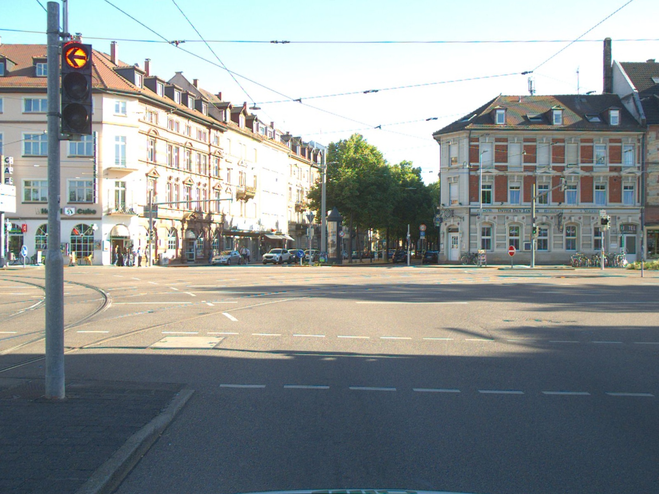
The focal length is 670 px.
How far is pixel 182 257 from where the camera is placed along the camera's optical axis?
67.2m

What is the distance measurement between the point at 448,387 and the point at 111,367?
3.85 m

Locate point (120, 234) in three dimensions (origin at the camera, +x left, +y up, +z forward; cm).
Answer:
(1801, 104, 5714)

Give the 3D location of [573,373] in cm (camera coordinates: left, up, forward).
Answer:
(-294, -146, 802)

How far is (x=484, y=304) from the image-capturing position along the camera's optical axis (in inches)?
652

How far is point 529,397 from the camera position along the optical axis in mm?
6733

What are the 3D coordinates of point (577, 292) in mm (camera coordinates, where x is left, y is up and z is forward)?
(-7726, -1352, 20749)

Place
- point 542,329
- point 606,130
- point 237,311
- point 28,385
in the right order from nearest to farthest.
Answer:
point 28,385 < point 542,329 < point 237,311 < point 606,130

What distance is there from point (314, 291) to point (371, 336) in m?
9.07

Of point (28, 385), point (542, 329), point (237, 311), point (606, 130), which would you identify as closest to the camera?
point (28, 385)

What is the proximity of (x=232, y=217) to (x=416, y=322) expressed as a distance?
2647 inches

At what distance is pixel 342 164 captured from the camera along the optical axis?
6763cm

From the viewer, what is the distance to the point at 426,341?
1037 cm

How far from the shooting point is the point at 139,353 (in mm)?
8589

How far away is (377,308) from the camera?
15.4 meters

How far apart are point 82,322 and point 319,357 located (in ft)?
17.7

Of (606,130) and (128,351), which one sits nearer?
(128,351)

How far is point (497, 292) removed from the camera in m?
20.6

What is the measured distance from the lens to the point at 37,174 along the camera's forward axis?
57.0 meters

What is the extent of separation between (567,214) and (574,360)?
52.1 metres

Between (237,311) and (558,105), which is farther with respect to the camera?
(558,105)

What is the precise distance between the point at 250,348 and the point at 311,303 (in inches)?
276

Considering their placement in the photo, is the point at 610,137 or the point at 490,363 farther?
the point at 610,137
